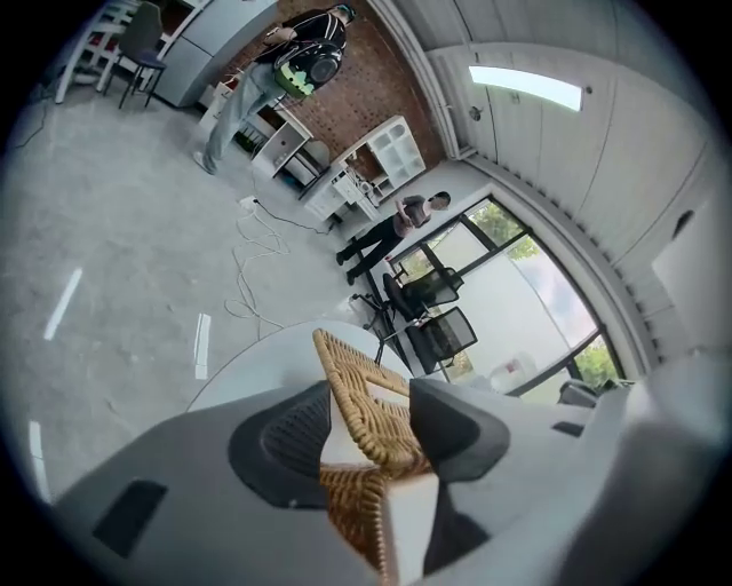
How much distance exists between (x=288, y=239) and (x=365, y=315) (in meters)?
1.157

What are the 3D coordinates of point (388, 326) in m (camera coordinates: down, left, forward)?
(0.428, -0.269, 2.250)

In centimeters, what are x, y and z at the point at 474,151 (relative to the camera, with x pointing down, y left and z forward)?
(-249.6, -184.9, 221.3)

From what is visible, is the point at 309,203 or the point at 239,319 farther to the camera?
the point at 309,203

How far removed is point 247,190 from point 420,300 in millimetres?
2181

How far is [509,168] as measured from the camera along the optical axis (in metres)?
1.851

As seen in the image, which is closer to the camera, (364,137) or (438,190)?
(364,137)

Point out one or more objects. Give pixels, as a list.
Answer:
- lid (344, 361)

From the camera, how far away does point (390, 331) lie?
2235mm

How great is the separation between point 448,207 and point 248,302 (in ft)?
9.465

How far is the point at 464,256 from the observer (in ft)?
7.983

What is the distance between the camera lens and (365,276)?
9.153ft

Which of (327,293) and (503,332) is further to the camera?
(503,332)

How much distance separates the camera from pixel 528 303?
5.858 ft

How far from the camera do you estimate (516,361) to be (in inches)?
51.67

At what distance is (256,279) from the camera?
0.957 meters

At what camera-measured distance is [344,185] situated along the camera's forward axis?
199.8 centimetres

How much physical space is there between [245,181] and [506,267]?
10.942ft
